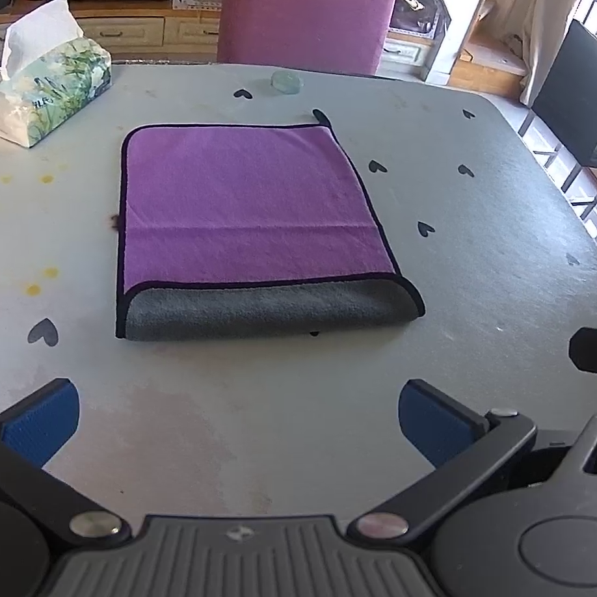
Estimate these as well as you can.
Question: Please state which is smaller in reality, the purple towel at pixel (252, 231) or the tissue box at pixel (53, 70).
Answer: The tissue box

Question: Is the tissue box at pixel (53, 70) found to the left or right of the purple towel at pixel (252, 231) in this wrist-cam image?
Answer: Left

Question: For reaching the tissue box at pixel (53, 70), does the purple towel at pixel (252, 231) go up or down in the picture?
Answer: Up

